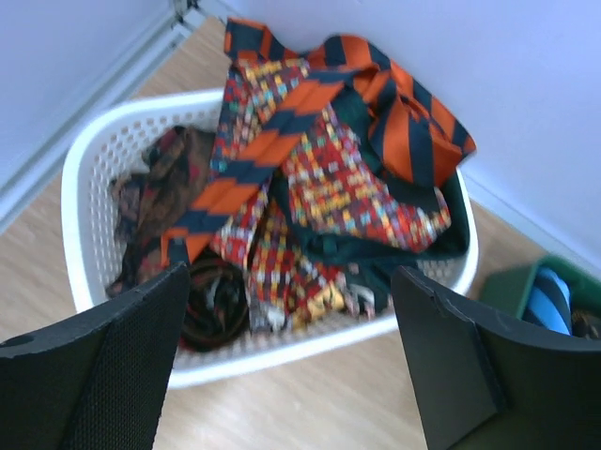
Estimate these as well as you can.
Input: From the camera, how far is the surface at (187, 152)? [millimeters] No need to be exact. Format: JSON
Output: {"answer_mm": 325}
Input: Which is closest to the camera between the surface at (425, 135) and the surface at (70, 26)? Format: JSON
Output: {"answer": "surface at (425, 135)"}
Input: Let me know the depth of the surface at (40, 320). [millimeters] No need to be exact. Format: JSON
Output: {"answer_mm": 343}
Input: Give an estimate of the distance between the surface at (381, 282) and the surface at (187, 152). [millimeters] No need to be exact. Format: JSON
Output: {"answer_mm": 207}
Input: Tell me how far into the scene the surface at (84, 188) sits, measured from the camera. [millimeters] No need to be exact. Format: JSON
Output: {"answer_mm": 303}
